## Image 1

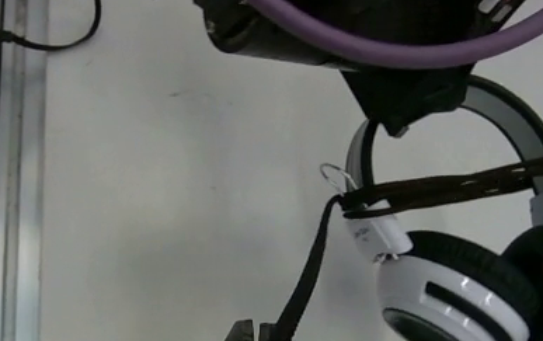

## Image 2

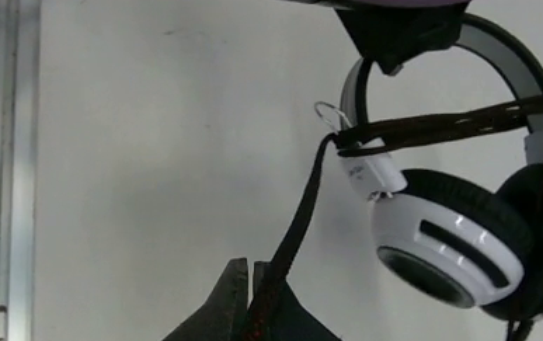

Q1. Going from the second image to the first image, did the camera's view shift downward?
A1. no

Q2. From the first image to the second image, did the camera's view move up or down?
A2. down

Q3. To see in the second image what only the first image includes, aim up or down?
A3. up

